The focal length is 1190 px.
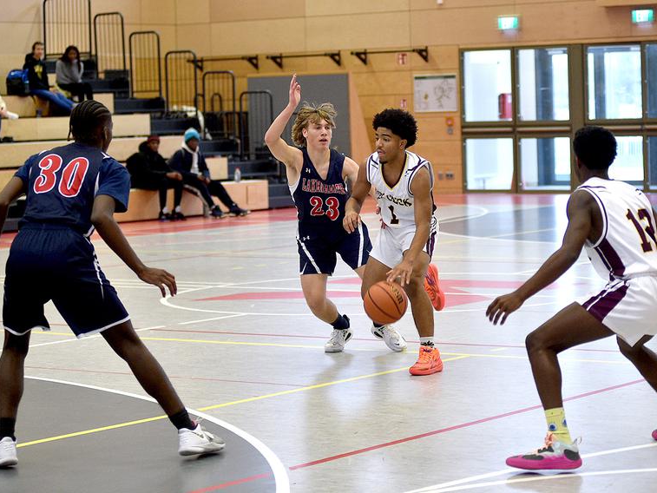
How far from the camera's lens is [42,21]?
27.0 metres

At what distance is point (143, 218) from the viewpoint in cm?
2233

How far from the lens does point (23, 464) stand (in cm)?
543

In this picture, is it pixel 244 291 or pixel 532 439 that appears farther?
pixel 244 291

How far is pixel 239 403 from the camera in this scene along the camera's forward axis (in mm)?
6643

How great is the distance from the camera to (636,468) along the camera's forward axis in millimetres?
4981

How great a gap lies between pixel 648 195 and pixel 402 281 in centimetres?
1852

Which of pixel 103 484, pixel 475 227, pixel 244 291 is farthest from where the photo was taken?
pixel 475 227

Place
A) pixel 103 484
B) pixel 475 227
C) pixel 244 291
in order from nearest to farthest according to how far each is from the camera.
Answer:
1. pixel 103 484
2. pixel 244 291
3. pixel 475 227

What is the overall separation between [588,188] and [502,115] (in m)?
22.0

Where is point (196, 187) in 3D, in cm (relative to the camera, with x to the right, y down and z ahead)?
(-245, -109, 2210)

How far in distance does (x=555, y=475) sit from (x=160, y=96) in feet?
74.6

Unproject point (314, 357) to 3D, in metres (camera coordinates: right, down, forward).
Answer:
(-0.09, 0.75, 8.09)

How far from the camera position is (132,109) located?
25.8m

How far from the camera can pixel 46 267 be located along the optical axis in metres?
5.33

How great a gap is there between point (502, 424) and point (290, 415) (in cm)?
114

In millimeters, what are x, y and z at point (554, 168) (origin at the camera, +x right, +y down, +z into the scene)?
(5073, -1746, 26582)

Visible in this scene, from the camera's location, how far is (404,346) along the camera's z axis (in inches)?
323

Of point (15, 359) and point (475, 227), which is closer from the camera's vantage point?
point (15, 359)

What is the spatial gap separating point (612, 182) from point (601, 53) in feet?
69.3

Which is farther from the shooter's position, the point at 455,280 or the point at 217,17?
the point at 217,17

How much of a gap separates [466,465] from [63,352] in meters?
4.29

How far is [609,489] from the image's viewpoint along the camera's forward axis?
15.4 feet
